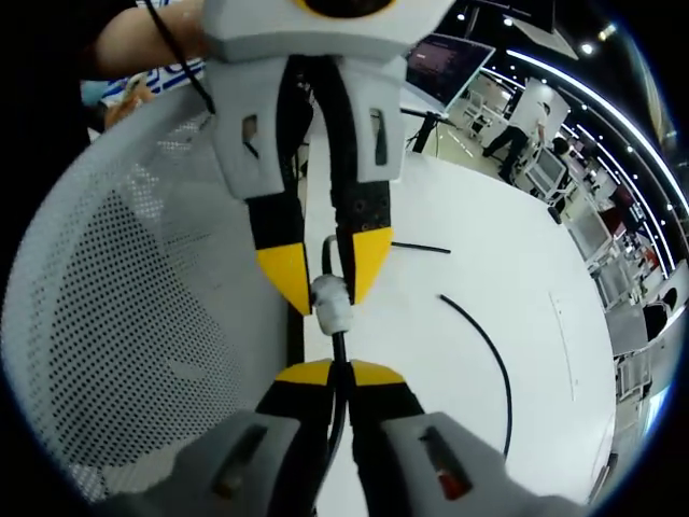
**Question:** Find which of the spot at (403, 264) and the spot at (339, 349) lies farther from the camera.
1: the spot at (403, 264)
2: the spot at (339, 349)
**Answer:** 1

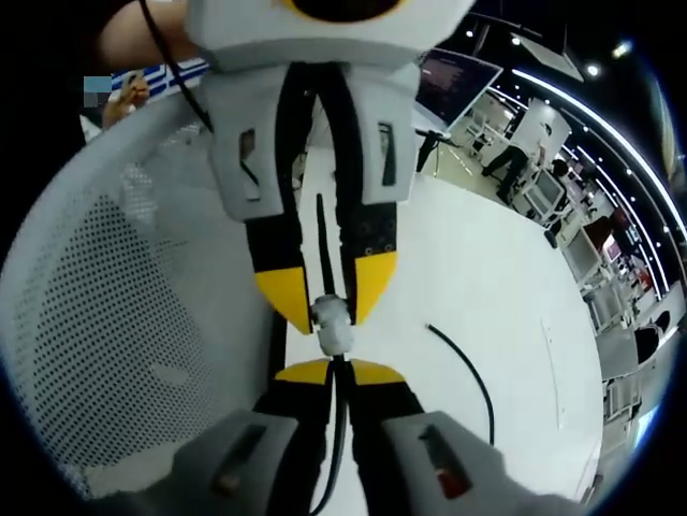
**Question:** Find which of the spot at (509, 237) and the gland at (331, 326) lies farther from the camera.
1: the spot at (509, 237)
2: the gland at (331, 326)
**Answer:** 1

